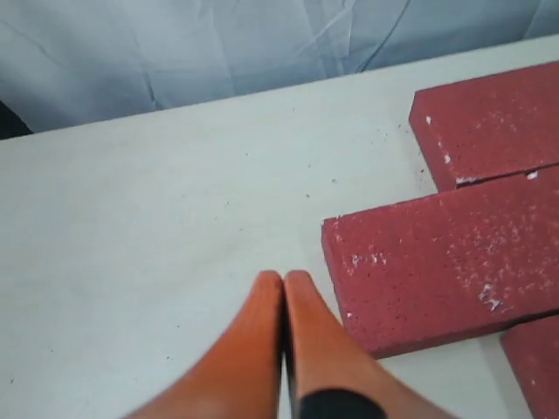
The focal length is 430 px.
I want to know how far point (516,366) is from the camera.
360 millimeters
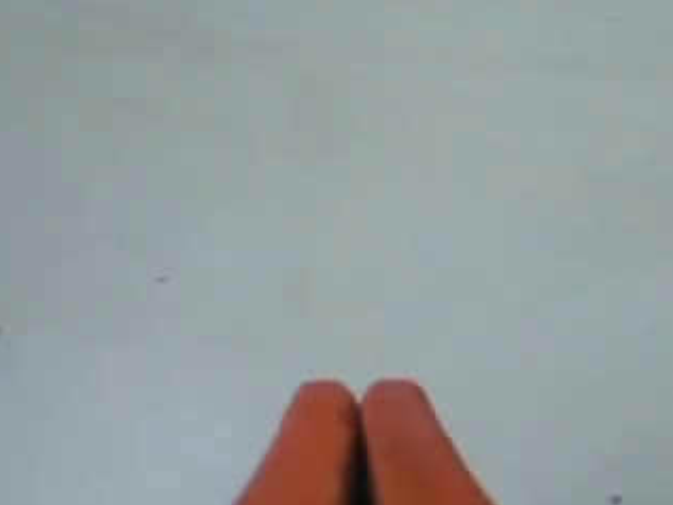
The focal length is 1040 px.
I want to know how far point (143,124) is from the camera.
266 millimeters
